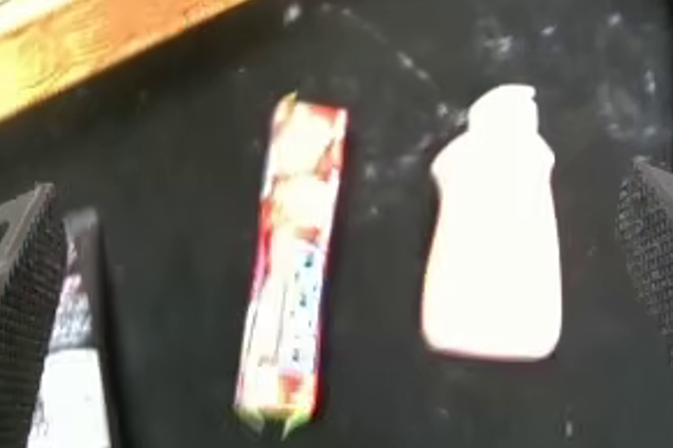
The candy has a width of 2.8cm.
In this image, the depth of the candy is roughly 29.7cm.
From one end to the other, the candy is roughly 13.2cm.
